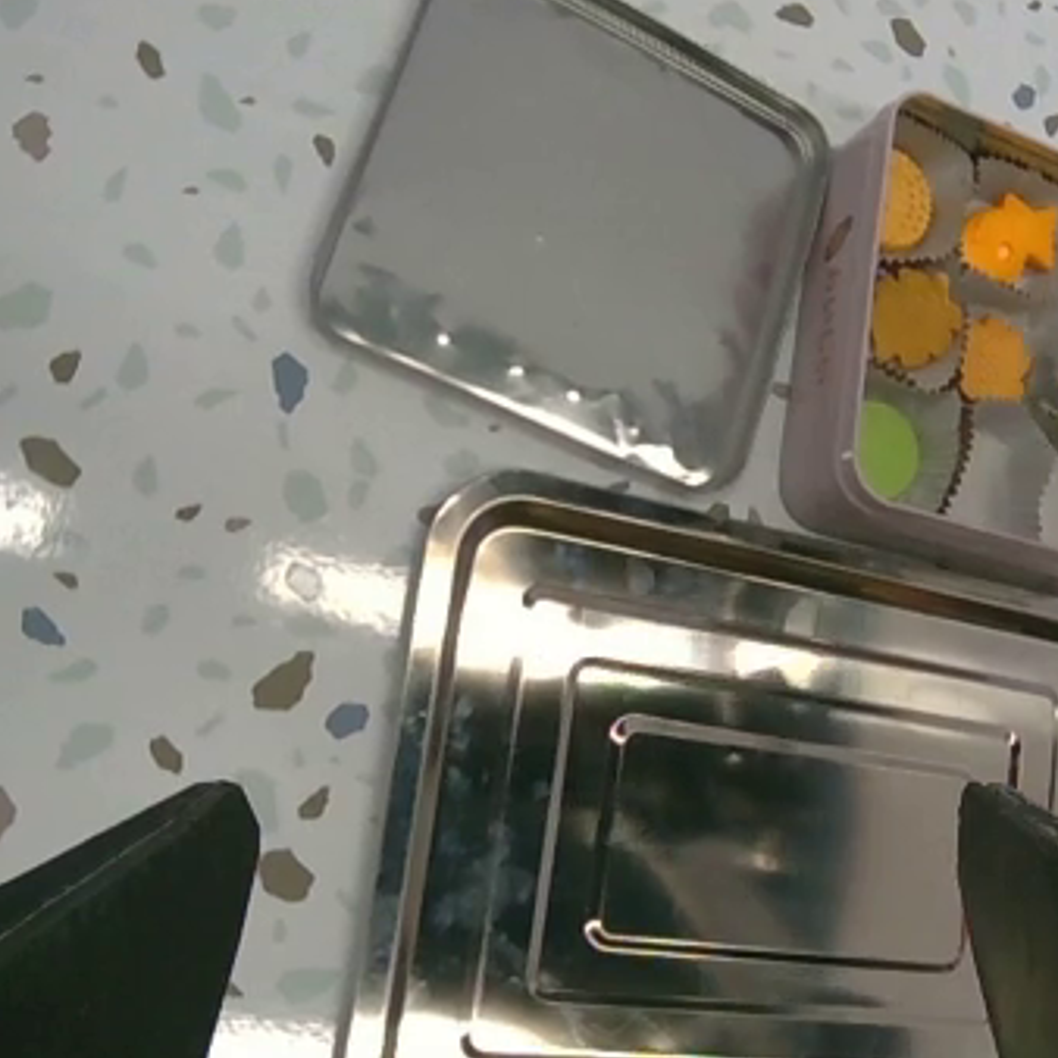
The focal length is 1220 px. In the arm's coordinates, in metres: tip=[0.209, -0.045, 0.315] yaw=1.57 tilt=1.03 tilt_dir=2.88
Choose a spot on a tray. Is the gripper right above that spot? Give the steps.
Tray: at (665, 953)
Going straight down, the gripper lands at: (288, 780)
Error right in the image ~ 0.144 m
Error up in the image ~ -0.067 m
Image right, in the arm's axes = (cos(yaw), sin(yaw)) = (cos(1.57), sin(1.57)) = (0.001, 1.000)
Image up, in the arm's axes = (-sin(yaw), cos(yaw)) = (-1.000, 0.001)
Move = error right * image right + error up * image up = 0.144 * (0.001, 1.000) + (-0.067) * (-1.000, 0.001) = (0.067, 0.144) m
New position = tip + move = (0.209, -0.045) + (0.067, 0.144) = (0.276, 0.099) m
Distance to move = sqrt(0.067**2 + 0.144**2) = 0.159 m
Lined up (within 0.02 m)? 0.159 >= 0.02, so no
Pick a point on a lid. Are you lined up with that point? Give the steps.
Lid: at (574, 220)
Going straight down, the gripper lands at: (288, 780)
Error right in the image ~ 0.102 m
Error up in the image ~ 0.224 m
Image right, in the arm's axes = (cos(yaw), sin(yaw)) = (cos(1.57), sin(1.57)) = (0.001, 1.000)
Image up, in the arm's axes = (-sin(yaw), cos(yaw)) = (-1.000, 0.001)
Move = error right * image right + error up * image up = 0.102 * (0.001, 1.000) + 0.224 * (-1.000, 0.001) = (-0.224, 0.102) m
New position = tip + move = (0.209, -0.045) + (-0.224, 0.102) = (-0.015, 0.057) m
Distance to move = sqrt((-0.224)**2 + 0.102**2) = 0.246 m
Lined up (within 0.02 m)? 0.246 >= 0.02, so no
